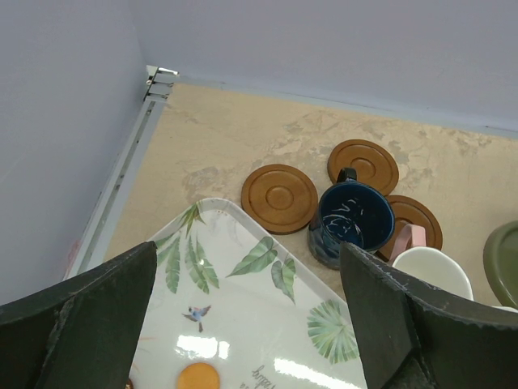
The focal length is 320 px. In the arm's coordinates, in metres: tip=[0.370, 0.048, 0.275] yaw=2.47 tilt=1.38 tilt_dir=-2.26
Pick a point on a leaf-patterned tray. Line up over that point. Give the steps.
Leaf-patterned tray: at (236, 305)
Going straight down, the gripper lands at: (240, 329)
Error right in the image: about -0.006 m
Error up in the image: about 0.026 m
Image right, in the arm's axes = (cos(yaw), sin(yaw)) = (cos(2.47), sin(2.47)) = (-0.783, 0.622)
Image up, in the arm's axes = (-sin(yaw), cos(yaw)) = (-0.622, -0.783)
Move = error right * image right + error up * image up = -0.006 * (-0.783, 0.622) + 0.026 * (-0.622, -0.783) = (-0.011, -0.024) m
New position = tip + move = (0.370, 0.048) + (-0.011, -0.024) = (0.359, 0.024) m
Length of the move = sqrt((-0.011)^2 + (-0.024)^2) = 0.026 m
Lined up to begin with (within 0.02 m)? 0.026 >= 0.02, so no
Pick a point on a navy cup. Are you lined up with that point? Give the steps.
Navy cup: at (353, 214)
Going straight down, the gripper lands at: (240, 329)
Error right in the image: about 0.141 m
Error up in the image: about 0.135 m
Image right, in the arm's axes = (cos(yaw), sin(yaw)) = (cos(2.47), sin(2.47)) = (-0.783, 0.622)
Image up, in the arm's axes = (-sin(yaw), cos(yaw)) = (-0.622, -0.783)
Move = error right * image right + error up * image up = 0.141 * (-0.783, 0.622) + 0.135 * (-0.622, -0.783) = (-0.194, -0.018) m
New position = tip + move = (0.370, 0.048) + (-0.194, -0.018) = (0.176, 0.030) m
Length of the move = sqrt((-0.194)^2 + (-0.018)^2) = 0.195 m
Lined up (within 0.02 m)? 0.195 >= 0.02, so no
